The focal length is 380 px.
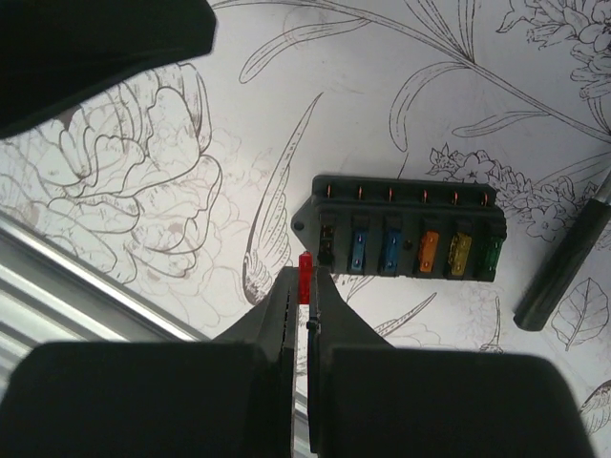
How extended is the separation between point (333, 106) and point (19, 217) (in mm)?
187

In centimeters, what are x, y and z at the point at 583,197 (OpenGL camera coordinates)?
(14.7, 1.8, -19.8)

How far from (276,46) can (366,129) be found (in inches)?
2.30

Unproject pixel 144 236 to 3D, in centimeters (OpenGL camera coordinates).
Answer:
(-9.3, -0.3, -21.3)

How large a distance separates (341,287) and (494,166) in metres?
0.11

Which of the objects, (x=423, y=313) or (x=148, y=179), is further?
(x=423, y=313)

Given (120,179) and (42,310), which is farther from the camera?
(42,310)

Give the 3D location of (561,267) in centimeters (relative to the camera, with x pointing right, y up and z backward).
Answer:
(13.6, -2.0, -20.0)

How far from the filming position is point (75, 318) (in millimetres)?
233

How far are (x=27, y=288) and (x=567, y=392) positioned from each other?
276mm

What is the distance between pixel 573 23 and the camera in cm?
17.0

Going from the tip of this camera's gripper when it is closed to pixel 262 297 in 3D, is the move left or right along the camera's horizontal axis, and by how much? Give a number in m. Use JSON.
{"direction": "left", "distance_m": 0.022}

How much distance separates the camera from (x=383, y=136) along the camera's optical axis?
0.624ft

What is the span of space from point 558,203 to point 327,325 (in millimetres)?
176

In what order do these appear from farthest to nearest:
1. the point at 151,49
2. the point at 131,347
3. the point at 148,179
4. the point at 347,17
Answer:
the point at 148,179, the point at 347,17, the point at 151,49, the point at 131,347

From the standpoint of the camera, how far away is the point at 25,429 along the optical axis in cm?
3.0

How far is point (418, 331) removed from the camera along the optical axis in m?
0.23

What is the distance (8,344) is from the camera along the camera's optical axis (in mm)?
240

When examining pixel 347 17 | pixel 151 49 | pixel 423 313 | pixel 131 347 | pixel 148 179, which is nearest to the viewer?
pixel 131 347

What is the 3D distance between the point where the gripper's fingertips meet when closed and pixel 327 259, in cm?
3.5

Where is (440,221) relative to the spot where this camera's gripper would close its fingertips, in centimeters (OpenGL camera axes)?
(6.7, 2.2, -2.4)

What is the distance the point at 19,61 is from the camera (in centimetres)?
7.9

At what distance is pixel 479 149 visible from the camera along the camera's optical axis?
0.626 feet

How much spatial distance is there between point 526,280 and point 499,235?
66 millimetres

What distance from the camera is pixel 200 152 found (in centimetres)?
19.5

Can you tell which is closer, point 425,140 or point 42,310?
point 425,140

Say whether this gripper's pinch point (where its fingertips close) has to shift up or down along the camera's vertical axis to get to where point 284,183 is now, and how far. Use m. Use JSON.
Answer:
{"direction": "up", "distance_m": 0.043}
